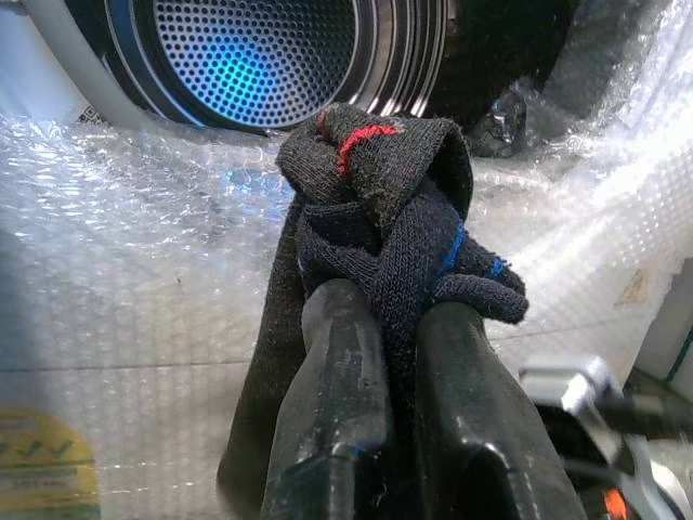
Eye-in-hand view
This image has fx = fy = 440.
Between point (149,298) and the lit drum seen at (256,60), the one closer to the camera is point (149,298).
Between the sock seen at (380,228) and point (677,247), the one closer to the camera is the sock seen at (380,228).
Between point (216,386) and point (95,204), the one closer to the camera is point (95,204).
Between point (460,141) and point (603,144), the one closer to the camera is point (460,141).
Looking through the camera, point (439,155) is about 10.3 cm away.
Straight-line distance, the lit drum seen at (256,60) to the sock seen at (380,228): 69.6 cm.
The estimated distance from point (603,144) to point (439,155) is 25.7 cm.
